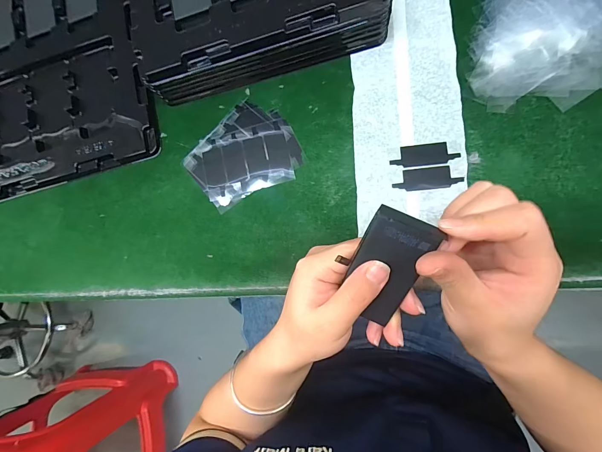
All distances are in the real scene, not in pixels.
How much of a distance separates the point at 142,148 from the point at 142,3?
0.126 metres

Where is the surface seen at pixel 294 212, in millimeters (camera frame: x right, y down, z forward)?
(-6, -12, 280)

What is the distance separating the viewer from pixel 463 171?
0.258m

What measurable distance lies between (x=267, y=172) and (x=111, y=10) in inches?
9.69

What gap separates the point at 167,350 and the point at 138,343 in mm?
148

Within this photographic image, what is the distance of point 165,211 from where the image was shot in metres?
0.302

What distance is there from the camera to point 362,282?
0.598 ft

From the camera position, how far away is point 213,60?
10.46 inches

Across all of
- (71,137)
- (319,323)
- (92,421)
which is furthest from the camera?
(92,421)

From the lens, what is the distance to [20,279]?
0.323 m

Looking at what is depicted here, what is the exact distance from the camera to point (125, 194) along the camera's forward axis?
1.026ft

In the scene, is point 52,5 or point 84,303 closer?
point 52,5

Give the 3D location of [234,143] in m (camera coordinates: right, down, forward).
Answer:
(-0.063, -0.079, 0.295)

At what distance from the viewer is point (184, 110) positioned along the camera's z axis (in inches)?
12.21

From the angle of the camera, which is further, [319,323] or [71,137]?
[71,137]

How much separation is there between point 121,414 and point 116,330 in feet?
1.638

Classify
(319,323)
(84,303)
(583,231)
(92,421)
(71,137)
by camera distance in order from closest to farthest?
1. (319,323)
2. (583,231)
3. (71,137)
4. (92,421)
5. (84,303)

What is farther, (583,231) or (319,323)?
(583,231)

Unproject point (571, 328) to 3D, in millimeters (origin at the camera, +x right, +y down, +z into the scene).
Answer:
(844, 321, 968)

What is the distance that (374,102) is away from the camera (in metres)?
0.278

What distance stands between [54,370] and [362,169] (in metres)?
1.436

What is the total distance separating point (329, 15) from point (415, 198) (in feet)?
0.535

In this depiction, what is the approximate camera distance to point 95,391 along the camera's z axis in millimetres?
1180
